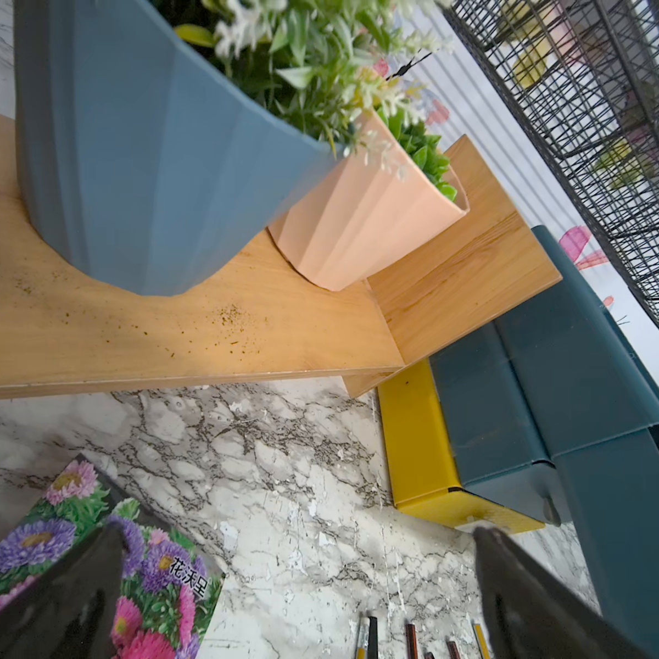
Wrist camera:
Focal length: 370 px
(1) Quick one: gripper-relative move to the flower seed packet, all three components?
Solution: 6.8 cm left, 11.3 cm down, 6.2 cm forward
